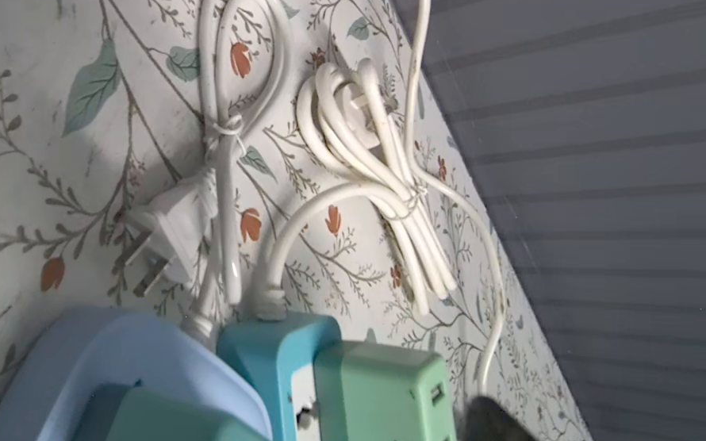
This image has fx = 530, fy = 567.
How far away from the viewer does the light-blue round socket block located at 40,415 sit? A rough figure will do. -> About 13 centimetres
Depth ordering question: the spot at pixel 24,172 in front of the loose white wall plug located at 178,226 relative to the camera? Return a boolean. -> True
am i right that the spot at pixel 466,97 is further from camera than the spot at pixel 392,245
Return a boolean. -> True
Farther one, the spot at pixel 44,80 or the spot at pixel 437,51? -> The spot at pixel 437,51
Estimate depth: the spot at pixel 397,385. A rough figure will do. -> About 21 centimetres
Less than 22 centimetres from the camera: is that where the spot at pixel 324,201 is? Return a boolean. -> False
